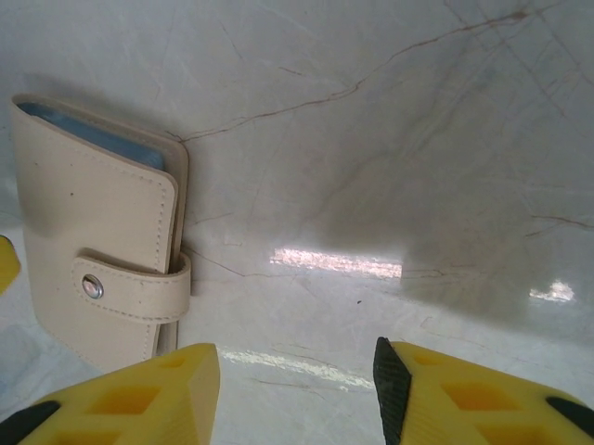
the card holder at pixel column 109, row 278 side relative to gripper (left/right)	Left
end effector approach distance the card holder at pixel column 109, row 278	3.8cm
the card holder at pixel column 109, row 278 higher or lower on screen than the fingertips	Higher
